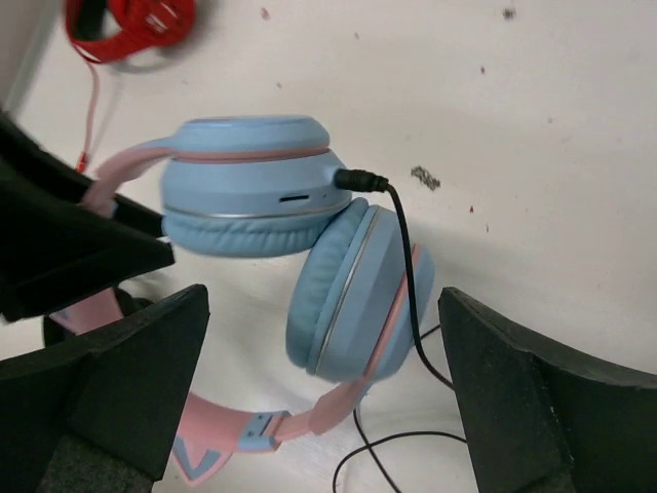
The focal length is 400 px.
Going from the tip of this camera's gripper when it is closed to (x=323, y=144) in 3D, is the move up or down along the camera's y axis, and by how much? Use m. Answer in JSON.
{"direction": "up", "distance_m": 0.060}

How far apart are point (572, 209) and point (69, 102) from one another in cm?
58.7

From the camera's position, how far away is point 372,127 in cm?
38.2

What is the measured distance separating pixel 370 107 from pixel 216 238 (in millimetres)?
276

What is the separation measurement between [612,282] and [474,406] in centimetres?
25.6

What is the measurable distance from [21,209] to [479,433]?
205mm

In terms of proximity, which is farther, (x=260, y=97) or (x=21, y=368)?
(x=260, y=97)

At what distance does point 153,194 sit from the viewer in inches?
17.52

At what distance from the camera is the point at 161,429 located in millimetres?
113

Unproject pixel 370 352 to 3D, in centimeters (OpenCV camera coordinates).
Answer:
(1.4, 4.6, 16.9)

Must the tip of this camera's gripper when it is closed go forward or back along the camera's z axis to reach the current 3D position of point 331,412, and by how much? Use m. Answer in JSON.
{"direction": "forward", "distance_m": 0.059}

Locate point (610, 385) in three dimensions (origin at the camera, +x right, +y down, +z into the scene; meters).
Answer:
(0.040, 0.021, 0.059)

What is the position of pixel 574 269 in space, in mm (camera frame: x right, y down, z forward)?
(184, 20, 311)

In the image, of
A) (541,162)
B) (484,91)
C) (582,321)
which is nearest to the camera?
(582,321)

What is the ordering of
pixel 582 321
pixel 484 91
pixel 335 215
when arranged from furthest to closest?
pixel 484 91 > pixel 582 321 > pixel 335 215

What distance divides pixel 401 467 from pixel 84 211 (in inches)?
11.56

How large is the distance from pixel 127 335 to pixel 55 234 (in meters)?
0.132

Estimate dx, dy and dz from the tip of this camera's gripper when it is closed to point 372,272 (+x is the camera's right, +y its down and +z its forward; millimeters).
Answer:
(20, -7, 13)

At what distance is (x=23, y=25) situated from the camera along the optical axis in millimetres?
580

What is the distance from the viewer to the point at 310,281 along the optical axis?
0.165 m

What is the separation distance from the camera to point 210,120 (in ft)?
0.528

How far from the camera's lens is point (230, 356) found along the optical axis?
0.385 metres

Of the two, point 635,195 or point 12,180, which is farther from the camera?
point 635,195

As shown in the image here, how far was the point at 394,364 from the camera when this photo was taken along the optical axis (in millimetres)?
174

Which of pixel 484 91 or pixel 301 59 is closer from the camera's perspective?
pixel 484 91

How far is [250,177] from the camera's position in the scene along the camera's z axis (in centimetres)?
15.0

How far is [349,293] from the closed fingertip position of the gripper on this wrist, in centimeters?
1.6
